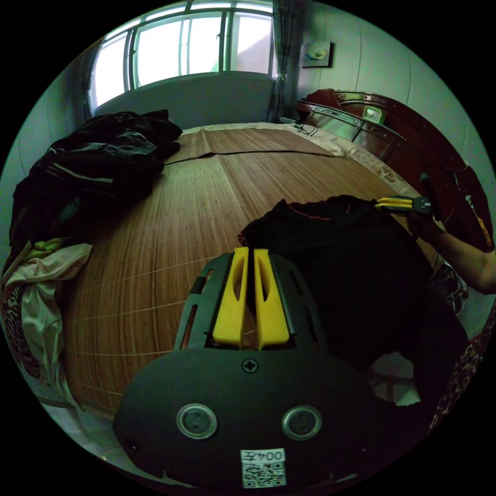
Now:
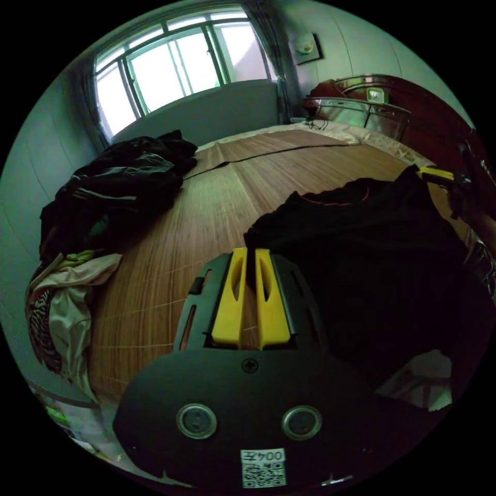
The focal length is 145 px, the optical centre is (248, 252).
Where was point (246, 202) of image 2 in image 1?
[233, 202]
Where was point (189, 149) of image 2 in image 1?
[173, 131]
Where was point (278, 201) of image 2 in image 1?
[264, 206]
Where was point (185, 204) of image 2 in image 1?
[165, 194]
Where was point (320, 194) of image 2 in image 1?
[305, 205]
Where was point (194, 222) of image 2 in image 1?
[176, 216]
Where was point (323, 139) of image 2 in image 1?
[310, 146]
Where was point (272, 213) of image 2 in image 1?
[260, 219]
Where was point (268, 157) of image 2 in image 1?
[256, 156]
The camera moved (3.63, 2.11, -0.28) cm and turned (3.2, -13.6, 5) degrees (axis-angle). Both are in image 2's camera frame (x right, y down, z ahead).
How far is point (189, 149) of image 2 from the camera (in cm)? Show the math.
Same point in image 1: (173, 131)
Lens distortion: too large to triangulate
Depth ≈ 67.0 cm
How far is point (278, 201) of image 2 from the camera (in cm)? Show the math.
Same point in image 1: (264, 206)
Lens distortion: small
Corrected for the turn = (264, 206) rotated by (-3.2, 13.6, -5) degrees = (296, 210)
Shift in x = 296 − 278 = 18 px
Pixels from centre = 296 − 248 = 48 px
Depth = (focal length × move right − pixels from centre × move ahead) ÷ shift = (145 × 3.63 − 48 × (-0.28)) ÷ 18 = (526.35 − (-13.44)) ÷ 18 = 539.79 ÷ 18 = 30.0 cm
